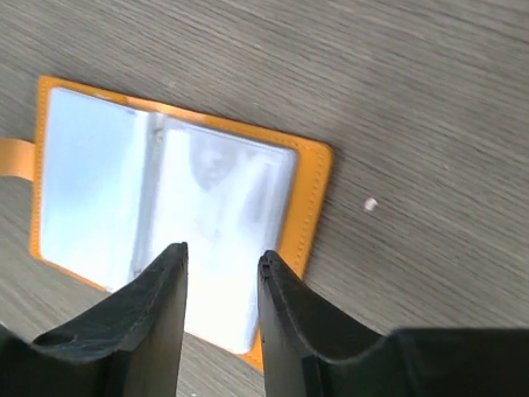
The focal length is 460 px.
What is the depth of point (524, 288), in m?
0.157
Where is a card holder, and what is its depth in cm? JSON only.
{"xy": [129, 194], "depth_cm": 22.0}
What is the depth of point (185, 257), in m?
0.139
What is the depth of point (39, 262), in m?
0.271
